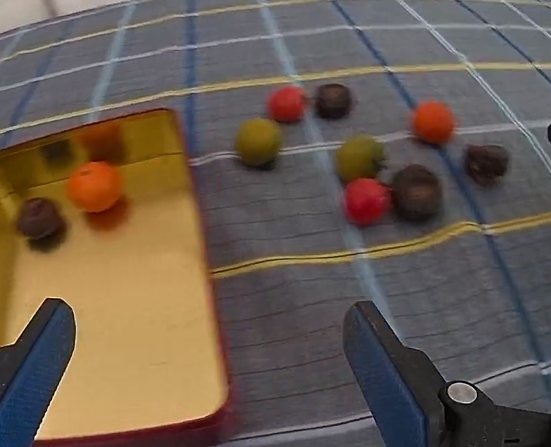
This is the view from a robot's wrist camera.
Give an estimate of the distance between pixel (455, 324) and pixel (432, 183). [metres] Digits only.

0.100

Give an estimate of the distance between pixel (346, 374) and pixel (294, 252). [metres] Digits only.

0.090

Give an estimate of the distance between pixel (141, 351) and pixel (476, 134). [metres] Digits only.

0.326

